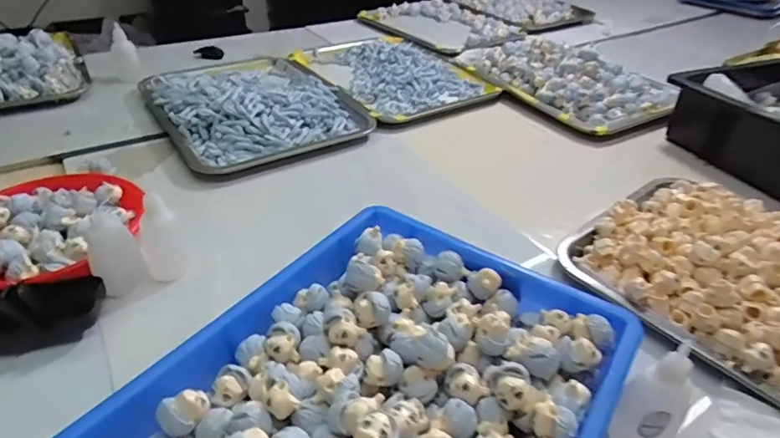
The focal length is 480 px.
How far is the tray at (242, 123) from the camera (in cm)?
73.0
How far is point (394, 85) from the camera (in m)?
0.857
